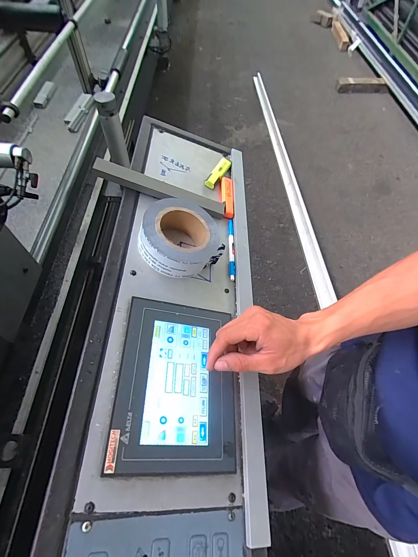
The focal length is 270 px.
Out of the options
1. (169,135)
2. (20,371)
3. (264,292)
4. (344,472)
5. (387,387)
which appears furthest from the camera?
(264,292)

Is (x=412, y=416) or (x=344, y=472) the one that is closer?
(x=412, y=416)

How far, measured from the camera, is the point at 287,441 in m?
1.12

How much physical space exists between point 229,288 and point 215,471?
265 mm

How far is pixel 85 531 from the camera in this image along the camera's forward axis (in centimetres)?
26.8

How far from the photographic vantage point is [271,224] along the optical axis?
6.242 ft

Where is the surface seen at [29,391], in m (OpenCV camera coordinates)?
(-0.487, 0.307, 0.741)

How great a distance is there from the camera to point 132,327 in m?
0.38

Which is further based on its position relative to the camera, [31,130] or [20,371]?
[31,130]

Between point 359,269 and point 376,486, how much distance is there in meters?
1.50

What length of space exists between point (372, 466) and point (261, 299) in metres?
1.21

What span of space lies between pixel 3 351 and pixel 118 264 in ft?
1.99

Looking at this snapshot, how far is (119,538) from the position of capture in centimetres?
27.5

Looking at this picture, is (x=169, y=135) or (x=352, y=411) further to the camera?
(x=169, y=135)

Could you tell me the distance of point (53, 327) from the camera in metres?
0.85

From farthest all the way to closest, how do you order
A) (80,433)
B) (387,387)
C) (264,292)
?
1. (264,292)
2. (387,387)
3. (80,433)

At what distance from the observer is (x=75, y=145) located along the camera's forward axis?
1.57 metres

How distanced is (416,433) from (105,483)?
1.161 ft

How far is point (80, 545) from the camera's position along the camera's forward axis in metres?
0.26

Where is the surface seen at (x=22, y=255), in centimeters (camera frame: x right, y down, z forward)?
(-51.1, -6.2, 74.9)

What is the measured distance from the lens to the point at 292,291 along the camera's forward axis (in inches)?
63.70

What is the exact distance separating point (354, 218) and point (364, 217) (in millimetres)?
75

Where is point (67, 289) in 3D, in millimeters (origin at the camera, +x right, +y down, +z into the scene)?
(-481, 36, 929)
